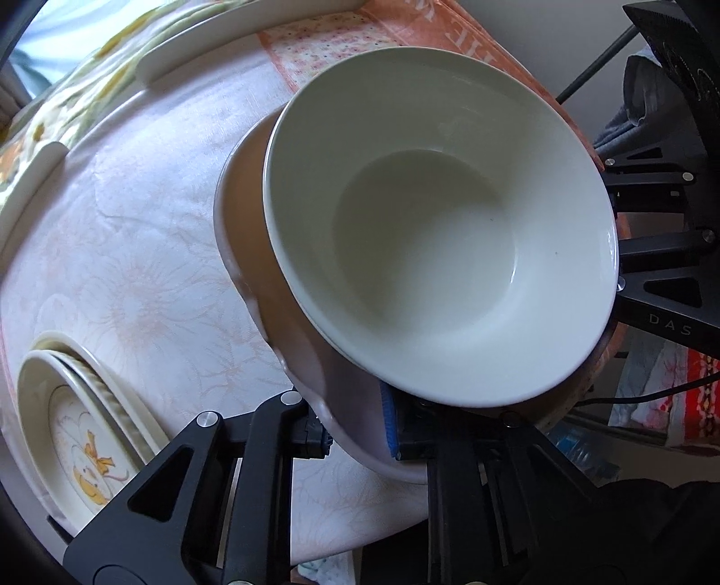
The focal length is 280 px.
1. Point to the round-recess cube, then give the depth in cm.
I can't see the round-recess cube here.
